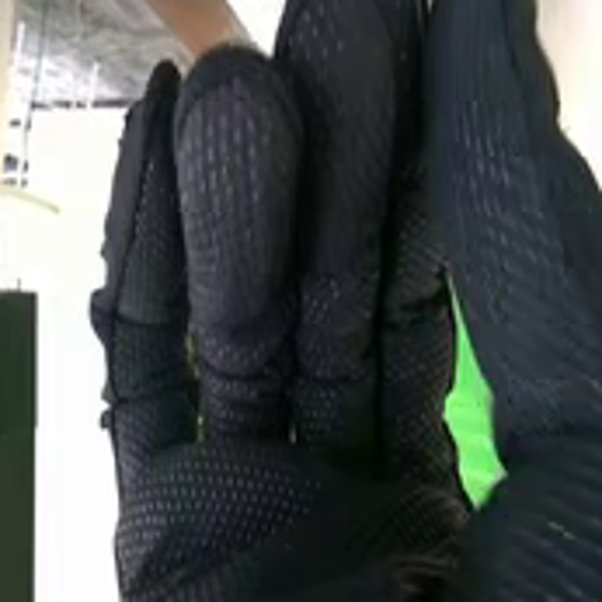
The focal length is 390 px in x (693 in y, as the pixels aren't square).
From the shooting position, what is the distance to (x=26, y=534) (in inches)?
30.23

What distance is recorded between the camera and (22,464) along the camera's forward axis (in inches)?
29.81

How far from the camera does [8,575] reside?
28.99 inches

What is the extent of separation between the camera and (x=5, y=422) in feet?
2.379

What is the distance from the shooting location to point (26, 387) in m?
0.763

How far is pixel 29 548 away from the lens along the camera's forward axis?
2.539 feet
